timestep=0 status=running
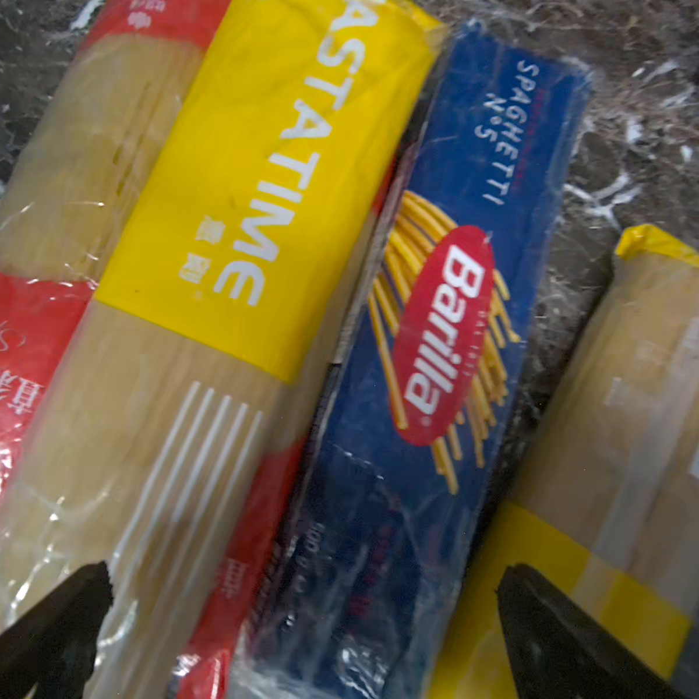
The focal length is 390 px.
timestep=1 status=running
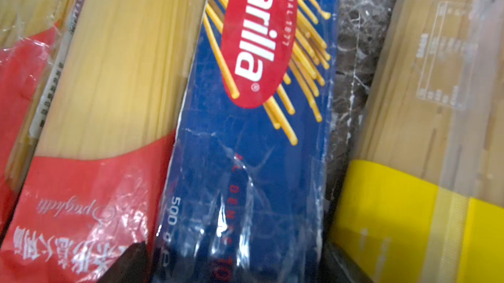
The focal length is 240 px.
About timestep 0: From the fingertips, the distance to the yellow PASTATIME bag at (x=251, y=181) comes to 0.112 m.
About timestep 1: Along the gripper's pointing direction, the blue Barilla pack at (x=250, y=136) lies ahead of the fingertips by 0.019 m.
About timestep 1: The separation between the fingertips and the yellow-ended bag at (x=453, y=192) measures 0.090 m.
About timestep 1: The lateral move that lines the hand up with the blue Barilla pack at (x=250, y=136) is 0.008 m to the right.
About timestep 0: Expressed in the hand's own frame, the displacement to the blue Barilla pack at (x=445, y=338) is 0.055 m to the right, 0.028 m up and 0.073 m forward.
